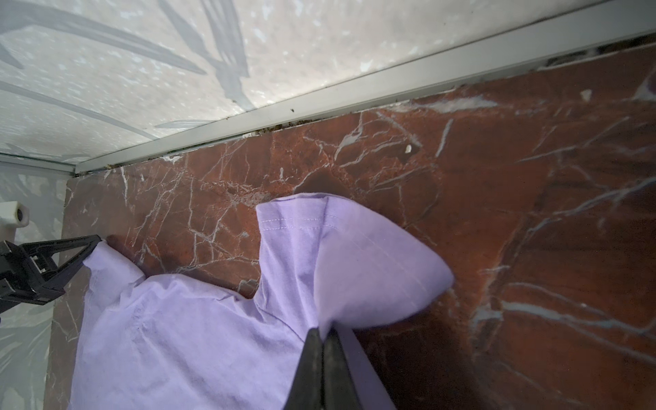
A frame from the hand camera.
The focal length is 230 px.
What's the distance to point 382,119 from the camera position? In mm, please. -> 157 mm
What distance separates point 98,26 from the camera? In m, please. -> 0.159 m
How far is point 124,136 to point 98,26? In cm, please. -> 24.6 cm
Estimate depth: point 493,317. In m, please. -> 0.120 m
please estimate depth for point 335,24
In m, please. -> 0.147 m
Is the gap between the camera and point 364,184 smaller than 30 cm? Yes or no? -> yes
